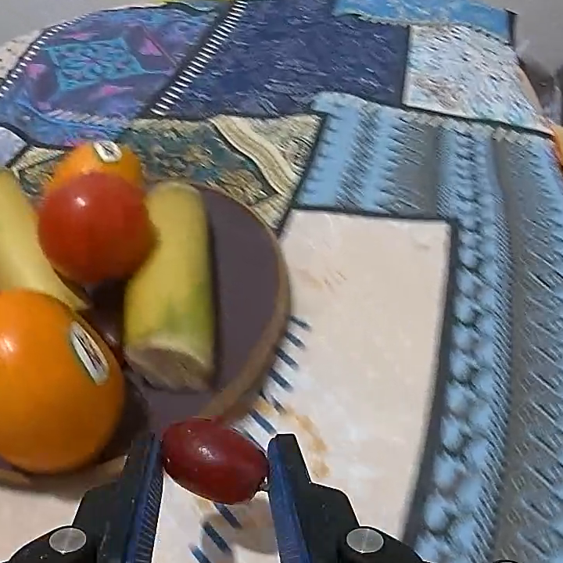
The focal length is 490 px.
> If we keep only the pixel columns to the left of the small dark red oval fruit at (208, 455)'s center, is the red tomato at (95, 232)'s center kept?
yes
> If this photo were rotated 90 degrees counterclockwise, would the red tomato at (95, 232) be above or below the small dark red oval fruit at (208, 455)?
below
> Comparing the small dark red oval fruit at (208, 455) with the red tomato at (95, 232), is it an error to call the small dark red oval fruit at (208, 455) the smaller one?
no
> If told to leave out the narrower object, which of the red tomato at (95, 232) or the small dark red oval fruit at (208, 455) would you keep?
the red tomato
